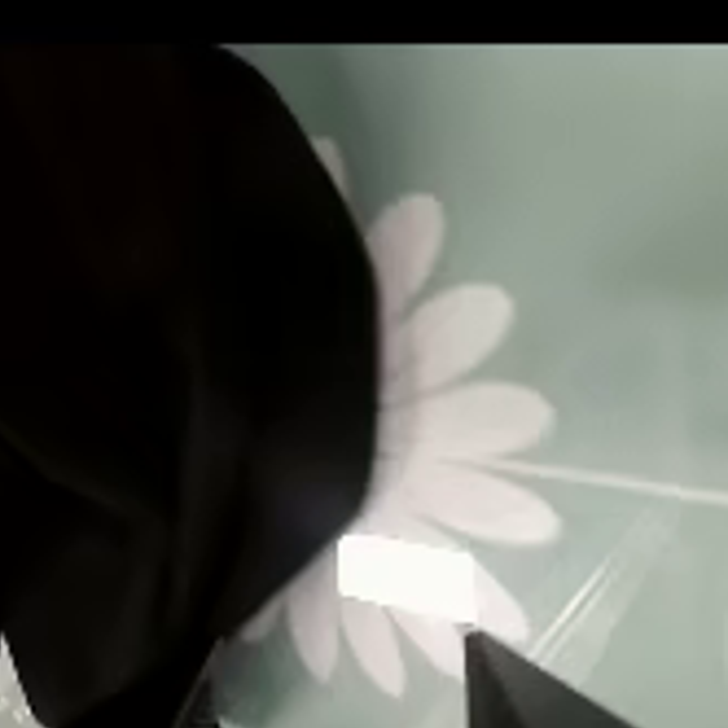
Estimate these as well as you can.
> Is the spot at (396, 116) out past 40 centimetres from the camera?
No
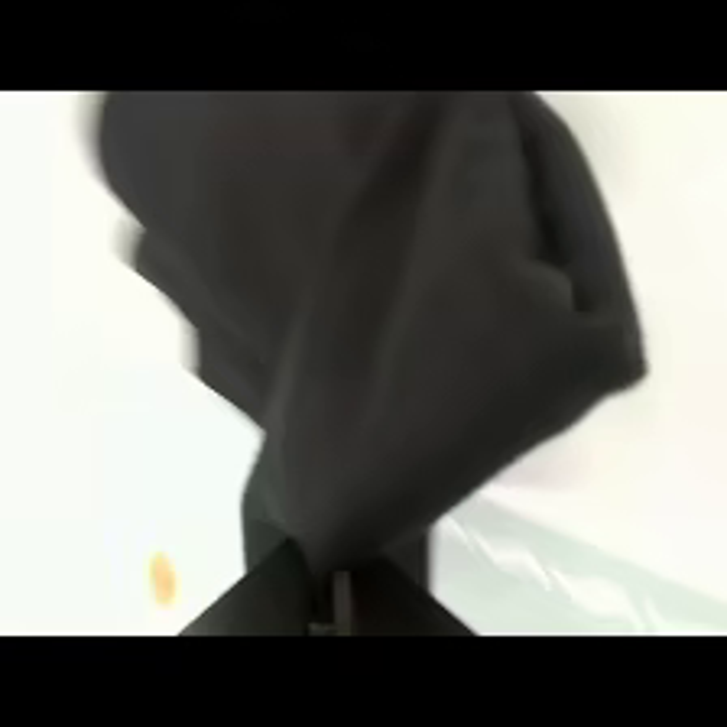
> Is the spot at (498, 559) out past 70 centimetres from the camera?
No
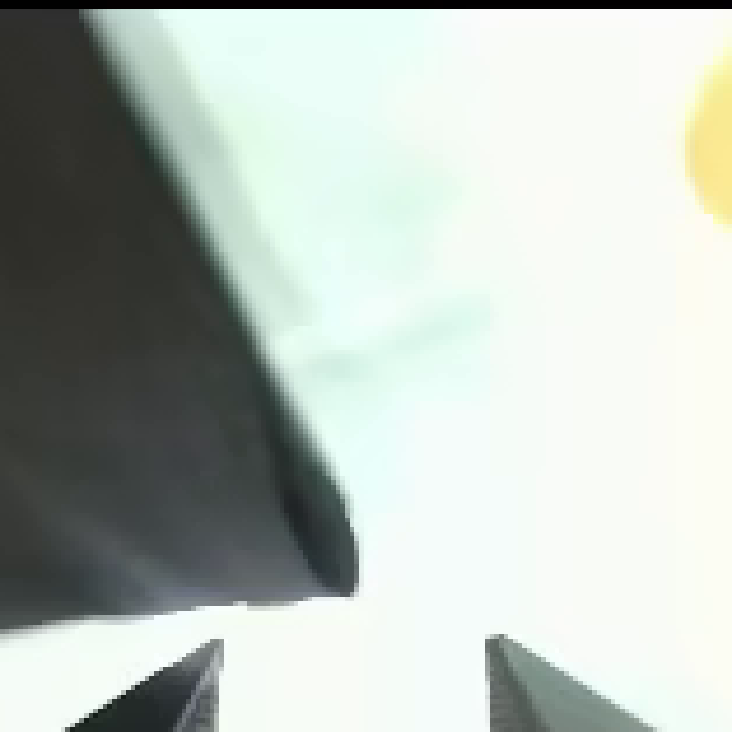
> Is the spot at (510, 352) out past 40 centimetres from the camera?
No
